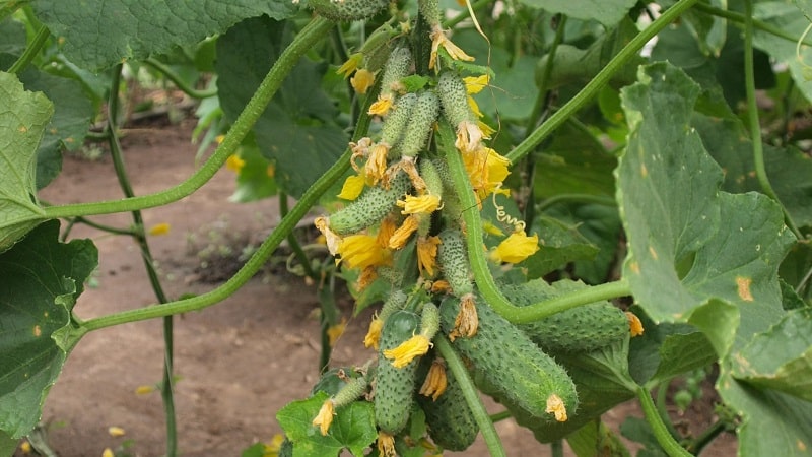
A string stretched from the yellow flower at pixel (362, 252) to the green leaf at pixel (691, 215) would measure 17.8 cm.
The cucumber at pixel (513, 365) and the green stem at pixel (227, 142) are 21.5 cm apart.
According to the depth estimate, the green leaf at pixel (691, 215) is 74.6 cm from the camera.
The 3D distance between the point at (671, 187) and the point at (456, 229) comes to 11.8 cm.
